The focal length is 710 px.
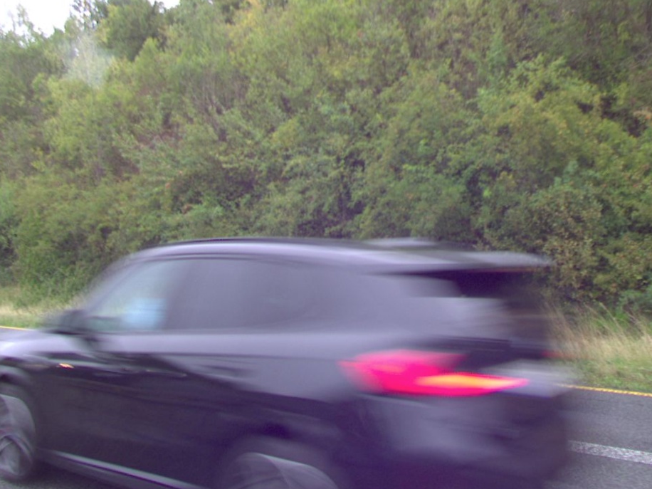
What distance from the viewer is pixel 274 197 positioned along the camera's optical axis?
19.7 metres

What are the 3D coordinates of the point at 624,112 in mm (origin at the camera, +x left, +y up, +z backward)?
(-5871, 2527, -14006)

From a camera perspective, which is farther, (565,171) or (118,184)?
(118,184)

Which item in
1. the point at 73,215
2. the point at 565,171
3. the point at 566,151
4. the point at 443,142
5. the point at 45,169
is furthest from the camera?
the point at 45,169

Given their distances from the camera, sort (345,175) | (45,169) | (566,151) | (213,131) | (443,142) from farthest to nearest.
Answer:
1. (45,169)
2. (213,131)
3. (345,175)
4. (443,142)
5. (566,151)

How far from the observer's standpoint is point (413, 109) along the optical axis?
14467 millimetres

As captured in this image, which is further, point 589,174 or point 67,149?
point 67,149

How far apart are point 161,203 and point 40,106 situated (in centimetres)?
1939

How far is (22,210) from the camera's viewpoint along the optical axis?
26.4 m

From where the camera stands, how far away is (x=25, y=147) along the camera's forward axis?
34.5 metres

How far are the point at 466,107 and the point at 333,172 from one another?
10.0ft

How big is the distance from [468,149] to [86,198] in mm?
14532

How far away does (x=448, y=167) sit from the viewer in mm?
14279

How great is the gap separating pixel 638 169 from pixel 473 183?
11.7 feet

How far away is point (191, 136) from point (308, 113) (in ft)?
22.3

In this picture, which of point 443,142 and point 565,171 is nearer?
point 565,171

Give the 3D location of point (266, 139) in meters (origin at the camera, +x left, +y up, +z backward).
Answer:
(1.49, 2.57, -17.95)

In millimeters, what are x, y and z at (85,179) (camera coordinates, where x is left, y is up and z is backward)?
(9056, 2391, -26900)

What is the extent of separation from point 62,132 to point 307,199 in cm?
1599

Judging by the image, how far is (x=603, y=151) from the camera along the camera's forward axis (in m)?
12.6

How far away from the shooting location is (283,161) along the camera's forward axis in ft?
58.0

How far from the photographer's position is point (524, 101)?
12.4 m

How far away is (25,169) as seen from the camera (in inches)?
1308
